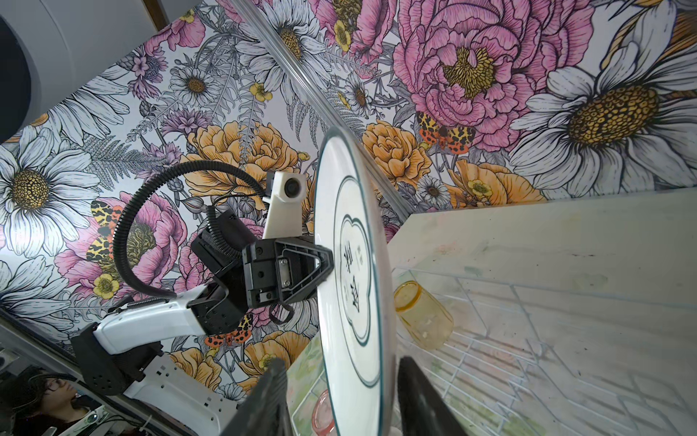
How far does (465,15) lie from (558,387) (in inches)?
20.97

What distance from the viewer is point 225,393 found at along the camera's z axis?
0.79m

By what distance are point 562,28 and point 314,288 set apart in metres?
0.47

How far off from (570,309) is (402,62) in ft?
1.78

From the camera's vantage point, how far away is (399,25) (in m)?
0.50

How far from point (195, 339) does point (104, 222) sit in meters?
0.40

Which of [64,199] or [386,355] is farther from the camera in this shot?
[64,199]

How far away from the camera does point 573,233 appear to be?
420mm

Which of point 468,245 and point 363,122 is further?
point 363,122

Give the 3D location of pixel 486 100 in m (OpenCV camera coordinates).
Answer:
(0.286, -0.242, 0.481)

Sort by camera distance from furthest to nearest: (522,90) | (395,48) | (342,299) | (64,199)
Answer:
(64,199) > (395,48) > (522,90) > (342,299)

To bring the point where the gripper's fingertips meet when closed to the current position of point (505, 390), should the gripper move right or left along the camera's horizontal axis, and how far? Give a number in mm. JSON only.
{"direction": "right", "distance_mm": 226}

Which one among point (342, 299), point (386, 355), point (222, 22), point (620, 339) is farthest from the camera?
point (222, 22)

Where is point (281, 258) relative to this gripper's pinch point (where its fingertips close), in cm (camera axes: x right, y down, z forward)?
(-6.1, -2.3, 16.1)

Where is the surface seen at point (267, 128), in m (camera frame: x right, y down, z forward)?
(-0.251, -0.322, 0.822)

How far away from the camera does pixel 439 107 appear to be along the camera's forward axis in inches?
22.33

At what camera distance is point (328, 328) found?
227mm

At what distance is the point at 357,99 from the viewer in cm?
75.0

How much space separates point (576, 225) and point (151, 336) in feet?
2.42

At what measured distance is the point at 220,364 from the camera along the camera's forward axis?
780mm

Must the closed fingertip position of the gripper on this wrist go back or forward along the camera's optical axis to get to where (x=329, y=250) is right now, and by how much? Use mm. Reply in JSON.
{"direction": "forward", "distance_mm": 121}

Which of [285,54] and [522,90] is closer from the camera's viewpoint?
[522,90]

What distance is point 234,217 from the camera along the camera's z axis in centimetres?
33.2

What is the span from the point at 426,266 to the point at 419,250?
0.274 feet

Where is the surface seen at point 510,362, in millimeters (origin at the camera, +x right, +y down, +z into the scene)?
(244, 177, 352)

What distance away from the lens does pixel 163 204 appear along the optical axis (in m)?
0.72

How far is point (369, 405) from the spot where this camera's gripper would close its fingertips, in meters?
0.05
